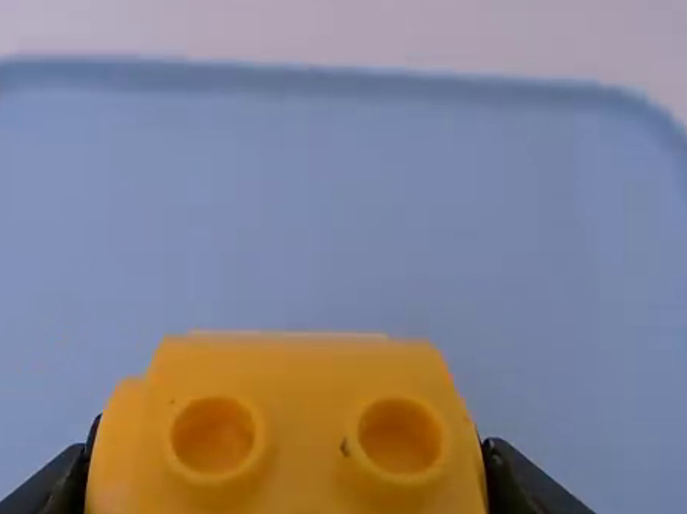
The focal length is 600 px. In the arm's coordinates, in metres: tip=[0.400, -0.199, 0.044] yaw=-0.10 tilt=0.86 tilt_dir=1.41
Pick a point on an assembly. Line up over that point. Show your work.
Assembly: at (303, 481)
Spot straight below the gripper: (290, 476)
Offset right in the image ≈ -0.001 m
Offset up in the image ≈ -0.002 m
Image right, in the arm's axes = (cos(yaw), sin(yaw)) = (cos(-0.10), sin(-0.10)) = (0.995, -0.100)
Image up, in the arm's axes = (-sin(yaw), cos(yaw)) = (0.100, 0.995)
Move = offset right * image right + offset up * image up = -0.001 * (0.995, -0.100) + (-0.002) * (0.100, 0.995) = (-0.001, -0.002) m
Goal = tip + move = (0.400, -0.199) + (-0.001, -0.002) = (0.399, -0.201) m
Length of the move = sqrt((-0.001)^2 + (-0.002)^2) = 0.002 m
Lined up before moving (within 0.02 m)? 0.002 < 0.02, so yes
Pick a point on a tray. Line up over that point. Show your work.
Tray: at (300, 207)
Spot straight below the gripper: (290, 476)
Offset right in the image ≈ 0.009 m
Offset up in the image ≈ 0.090 m
Image right, in the arm's axes = (cos(yaw), sin(yaw)) = (cos(-0.10), sin(-0.10)) = (0.995, -0.100)
Image up, in the arm's axes = (-sin(yaw), cos(yaw)) = (0.100, 0.995)
Move = offset right * image right + offset up * image up = 0.009 * (0.995, -0.100) + 0.090 * (0.100, 0.995) = (0.018, 0.089) m
Goal = tip + move = (0.400, -0.199) + (0.018, 0.089) = (0.418, -0.110) m
Length of the move = sqrt(0.018^2 + 0.089^2) = 0.091 m
Lined up before moving (within 0.02 m)? 0.091 >= 0.02, so no
